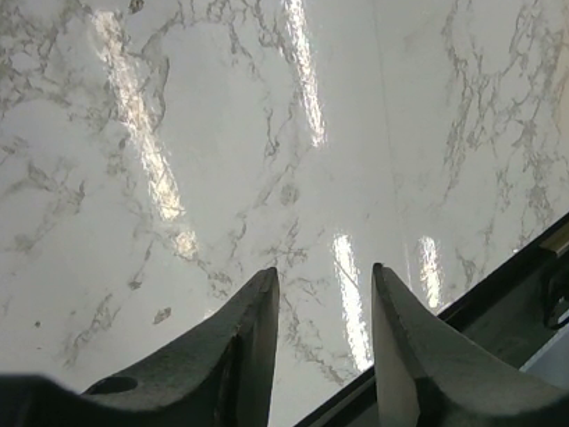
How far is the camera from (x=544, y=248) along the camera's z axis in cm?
51.8

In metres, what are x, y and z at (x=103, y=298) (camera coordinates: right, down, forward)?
(-0.085, 0.040, 0.264)

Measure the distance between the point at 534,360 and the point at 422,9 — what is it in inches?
16.81

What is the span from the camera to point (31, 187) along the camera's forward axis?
0.229 m

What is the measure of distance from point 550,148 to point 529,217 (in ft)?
0.210

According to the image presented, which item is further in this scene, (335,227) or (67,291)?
(335,227)

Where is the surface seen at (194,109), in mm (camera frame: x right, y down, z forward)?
(-42, -49, 258)

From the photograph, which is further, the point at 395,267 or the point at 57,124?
the point at 395,267

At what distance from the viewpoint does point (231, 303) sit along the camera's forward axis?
0.112 m

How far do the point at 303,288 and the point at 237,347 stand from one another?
24.9cm

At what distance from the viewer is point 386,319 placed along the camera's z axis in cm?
11.0

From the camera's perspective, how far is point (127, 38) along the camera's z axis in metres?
0.231

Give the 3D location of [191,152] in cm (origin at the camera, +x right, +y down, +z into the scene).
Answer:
(-4.4, -2.9, 26.4)

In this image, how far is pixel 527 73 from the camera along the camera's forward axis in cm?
40.0

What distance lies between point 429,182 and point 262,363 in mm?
288

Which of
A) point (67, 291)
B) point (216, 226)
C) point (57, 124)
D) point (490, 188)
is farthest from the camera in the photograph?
point (490, 188)

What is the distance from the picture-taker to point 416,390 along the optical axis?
2.85 inches

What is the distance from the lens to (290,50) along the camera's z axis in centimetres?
27.6

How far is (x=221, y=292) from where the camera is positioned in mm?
303

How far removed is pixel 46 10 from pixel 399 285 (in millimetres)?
173

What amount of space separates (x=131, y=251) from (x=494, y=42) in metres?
0.277

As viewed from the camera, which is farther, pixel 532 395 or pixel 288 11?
pixel 288 11

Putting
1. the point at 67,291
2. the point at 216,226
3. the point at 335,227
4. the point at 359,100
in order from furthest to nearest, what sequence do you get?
the point at 335,227 > the point at 359,100 > the point at 216,226 > the point at 67,291
